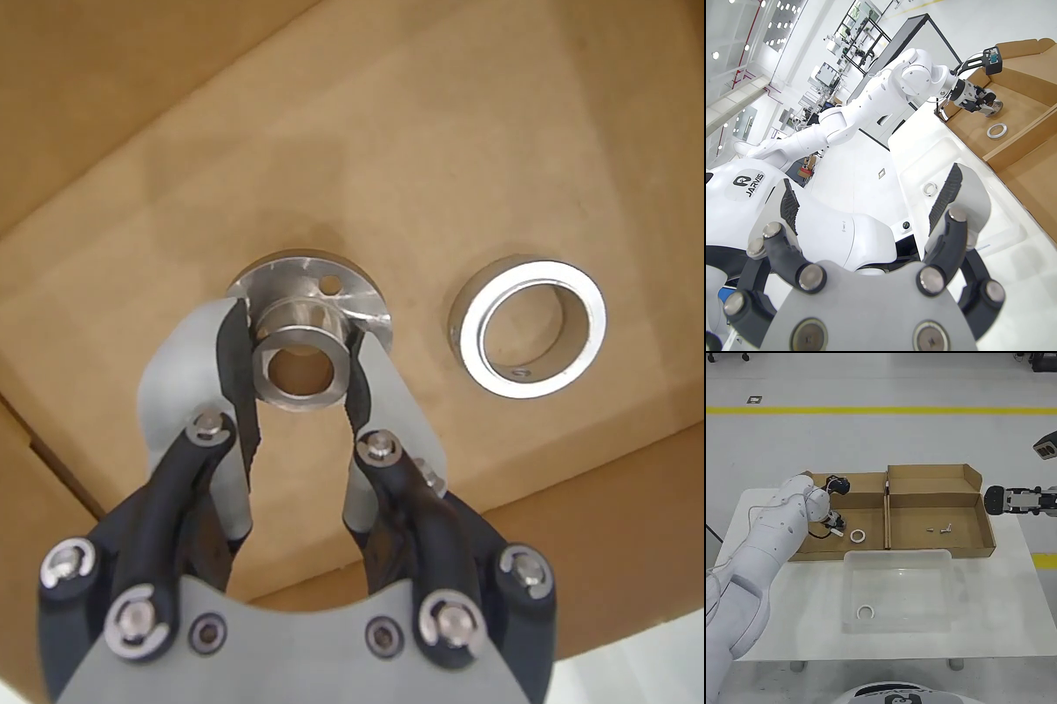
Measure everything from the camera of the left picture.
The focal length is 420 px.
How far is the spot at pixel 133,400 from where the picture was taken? 6.4 inches
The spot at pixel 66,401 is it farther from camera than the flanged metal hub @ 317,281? yes
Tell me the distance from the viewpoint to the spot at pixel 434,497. 3.3 inches
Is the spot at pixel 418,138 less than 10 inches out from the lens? yes
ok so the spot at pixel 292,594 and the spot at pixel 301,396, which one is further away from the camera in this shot the spot at pixel 292,594
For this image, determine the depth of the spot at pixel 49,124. 4.2 inches
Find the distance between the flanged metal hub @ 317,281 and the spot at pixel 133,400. 4.0 inches
